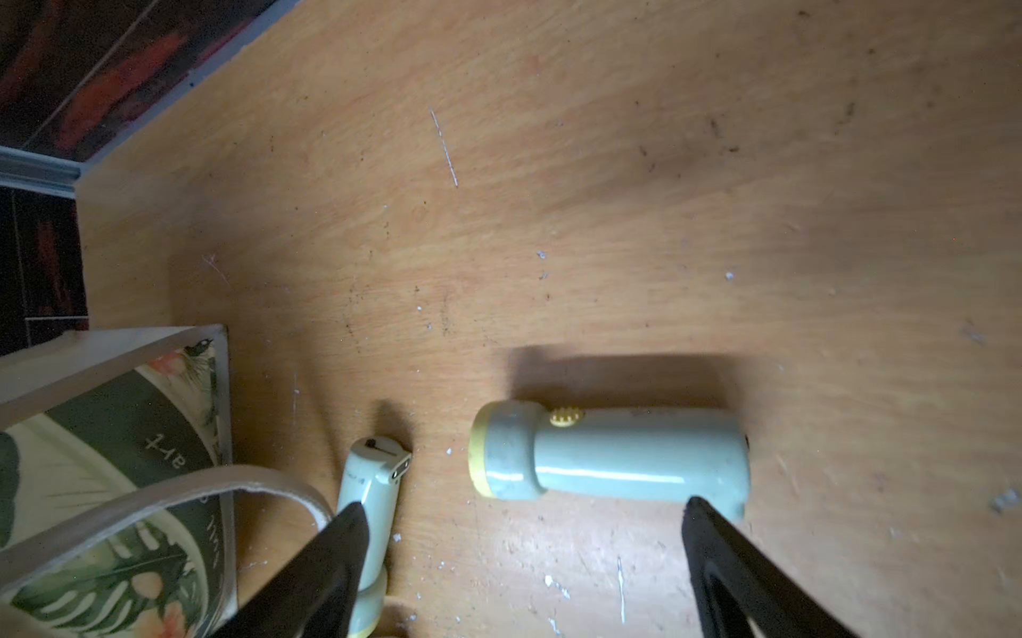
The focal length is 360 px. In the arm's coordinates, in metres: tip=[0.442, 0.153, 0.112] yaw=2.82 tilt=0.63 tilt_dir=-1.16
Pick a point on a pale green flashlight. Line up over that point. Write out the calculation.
Pale green flashlight: at (608, 458)
Going straight down, the gripper lands at: (590, 444)
Offset right in the image ~ 0.008 m
Offset up in the image ~ -0.004 m
Image right, in the arm's axes = (cos(yaw), sin(yaw)) = (cos(2.82), sin(2.82)) = (-0.949, 0.316)
Image up, in the arm's axes = (-sin(yaw), cos(yaw)) = (-0.316, -0.949)
Move = offset right * image right + offset up * image up = 0.008 * (-0.949, 0.316) + (-0.004) * (-0.316, -0.949) = (-0.006, 0.006) m
New position = tip + move = (0.442, 0.153) + (-0.006, 0.006) = (0.436, 0.159) m
Distance to move = sqrt((-0.006)**2 + 0.006**2) = 0.008 m
Lined up before moving (within 0.02 m)? 0.008 < 0.02, so yes
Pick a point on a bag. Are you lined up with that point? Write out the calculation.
Bag: at (110, 441)
Going straight down, the gripper lands at: (590, 444)
Offset right in the image ~ -0.294 m
Offset up in the image ~ -0.025 m
Image right, in the arm's axes = (cos(yaw), sin(yaw)) = (cos(2.82), sin(2.82)) = (-0.949, 0.316)
Image up, in the arm's axes = (-sin(yaw), cos(yaw)) = (-0.316, -0.949)
Move = offset right * image right + offset up * image up = -0.294 * (-0.949, 0.316) + (-0.025) * (-0.316, -0.949) = (0.287, -0.069) m
New position = tip + move = (0.442, 0.153) + (0.287, -0.069) = (0.729, 0.084) m
Distance to move = sqrt(0.287**2 + (-0.069)**2) = 0.295 m
Lined up (within 0.02 m)? 0.295 >= 0.02, so no
